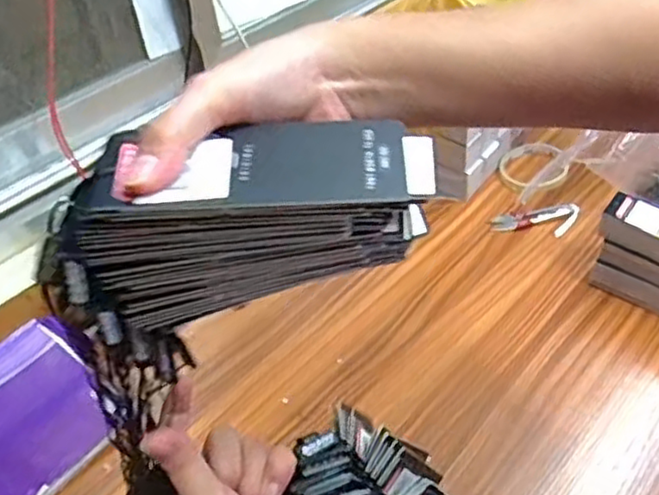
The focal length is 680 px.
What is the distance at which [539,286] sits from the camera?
712mm

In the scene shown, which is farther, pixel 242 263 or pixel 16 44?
pixel 16 44

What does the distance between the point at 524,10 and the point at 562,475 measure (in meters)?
0.425

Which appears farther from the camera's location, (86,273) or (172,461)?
(172,461)

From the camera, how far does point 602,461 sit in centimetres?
57.7

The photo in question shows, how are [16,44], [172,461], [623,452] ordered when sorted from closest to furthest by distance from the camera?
[172,461] < [623,452] < [16,44]

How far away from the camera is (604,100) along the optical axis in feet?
0.976

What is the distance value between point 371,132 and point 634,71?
124 millimetres

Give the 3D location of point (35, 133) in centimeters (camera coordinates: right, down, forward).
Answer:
(-31.2, -12.6, 78.7)

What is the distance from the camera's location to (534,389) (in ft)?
2.046

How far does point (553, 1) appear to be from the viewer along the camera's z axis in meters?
0.295

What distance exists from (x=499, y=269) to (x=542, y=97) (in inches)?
17.71

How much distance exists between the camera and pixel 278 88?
0.292 meters

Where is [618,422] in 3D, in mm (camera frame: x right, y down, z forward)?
(262, 158, 599)

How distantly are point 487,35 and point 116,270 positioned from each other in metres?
0.185

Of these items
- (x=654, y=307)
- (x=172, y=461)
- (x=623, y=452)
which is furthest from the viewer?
(x=654, y=307)

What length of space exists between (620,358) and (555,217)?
0.190m

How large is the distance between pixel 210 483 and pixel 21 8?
0.613 m

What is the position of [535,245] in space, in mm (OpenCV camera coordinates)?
(236, -2, 754)

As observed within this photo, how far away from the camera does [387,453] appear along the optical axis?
42.0cm

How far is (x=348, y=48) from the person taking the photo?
30.1 cm

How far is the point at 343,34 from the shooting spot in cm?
30.1
